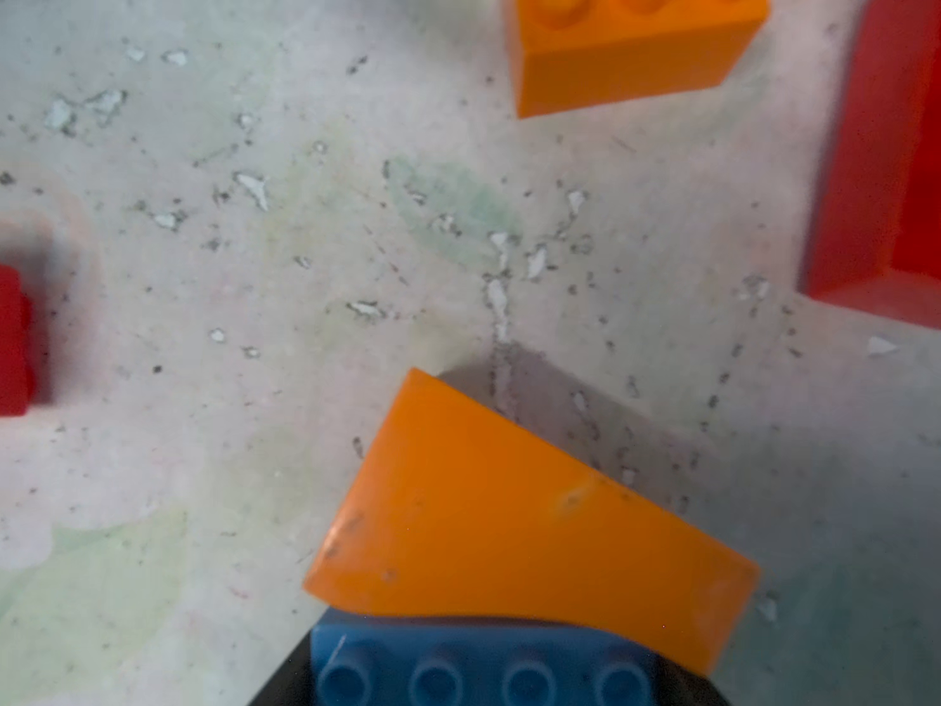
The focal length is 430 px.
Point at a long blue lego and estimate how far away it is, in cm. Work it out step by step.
Location: (426, 688)
Opposite edges: (316, 685), (652, 685)
Size in pixels = 652 - 316 = 336 px
True size ≈ 5.3 cm
Depth = focal length * true size / size in pixels = 430 * 5.3 / 336 = 6.8 cm
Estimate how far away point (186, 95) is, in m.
0.101
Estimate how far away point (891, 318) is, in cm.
9.3
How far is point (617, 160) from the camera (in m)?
0.100
